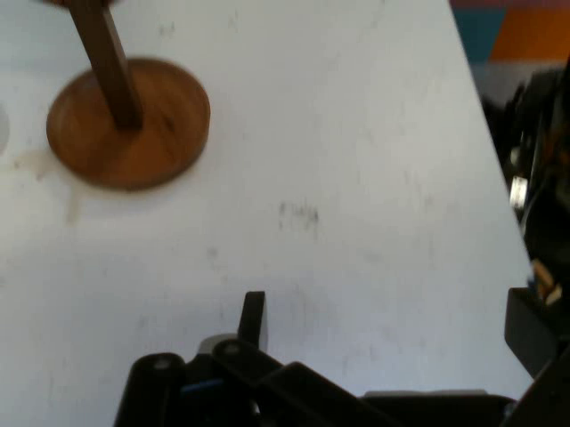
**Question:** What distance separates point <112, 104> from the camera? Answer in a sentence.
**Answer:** It's roughly 470 millimetres from the lens.

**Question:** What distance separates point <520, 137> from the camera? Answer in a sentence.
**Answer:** It's roughly 885 millimetres from the lens.

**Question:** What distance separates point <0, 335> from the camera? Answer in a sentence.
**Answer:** It's roughly 411 millimetres from the lens.

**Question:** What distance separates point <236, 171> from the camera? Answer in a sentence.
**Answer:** It's roughly 485 millimetres from the lens.

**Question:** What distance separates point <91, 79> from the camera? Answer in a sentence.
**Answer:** It's roughly 524 millimetres from the lens.

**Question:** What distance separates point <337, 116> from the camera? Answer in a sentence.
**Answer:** It's roughly 514 millimetres from the lens.

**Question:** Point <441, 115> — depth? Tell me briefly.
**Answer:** 511 millimetres or so.

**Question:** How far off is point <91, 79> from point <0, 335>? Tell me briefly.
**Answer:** Looks like 251 millimetres.

